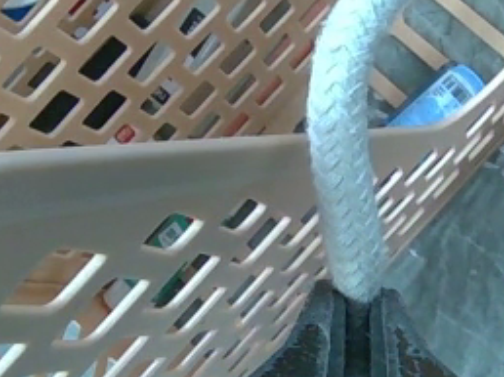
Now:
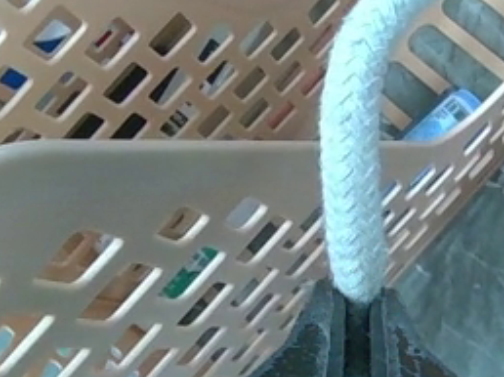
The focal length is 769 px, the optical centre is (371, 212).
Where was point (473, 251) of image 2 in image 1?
[470, 235]
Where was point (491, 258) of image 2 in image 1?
[488, 243]
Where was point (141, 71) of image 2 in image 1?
[120, 44]
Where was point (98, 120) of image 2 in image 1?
[73, 98]
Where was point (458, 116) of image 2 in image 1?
[456, 94]
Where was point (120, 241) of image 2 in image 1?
[102, 255]
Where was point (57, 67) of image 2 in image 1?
[26, 42]
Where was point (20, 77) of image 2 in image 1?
out of view
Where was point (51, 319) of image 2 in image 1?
[23, 345]
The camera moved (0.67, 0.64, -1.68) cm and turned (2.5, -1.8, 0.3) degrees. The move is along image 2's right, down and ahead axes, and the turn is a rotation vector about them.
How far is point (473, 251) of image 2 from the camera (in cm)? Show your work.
In image 1: (470, 235)
Lens distortion: small
Without the rotation = (470, 235) rotated by (-2.5, 1.8, -0.3) degrees = (495, 268)
Parallax in x = 495 - 473 = 22 px
Pixels from centre = 495 - 371 = 124 px
Depth = (focal length × move right - pixels from centre × move ahead) / parallax = (769 × 0.67 - 124 × (-1.68)) / 22 = (515.23 - (-208.32)) / 22 = 723.55 / 22 = 32.9 cm
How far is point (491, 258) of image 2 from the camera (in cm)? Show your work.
In image 1: (488, 243)
Lens distortion: small
Without the rotation = (488, 243) rotated by (-2.5, 1.8, -0.3) degrees = (513, 276)
Parallax in x = 513 - 491 = 22 px
Pixels from centre = 513 - 371 = 142 px
Depth = (focal length × move right - pixels from centre × move ahead) / parallax = (769 × 0.67 - 142 × (-1.68)) / 22 = (515.23 - (-238.56)) / 22 = 753.79 / 22 = 34.3 cm
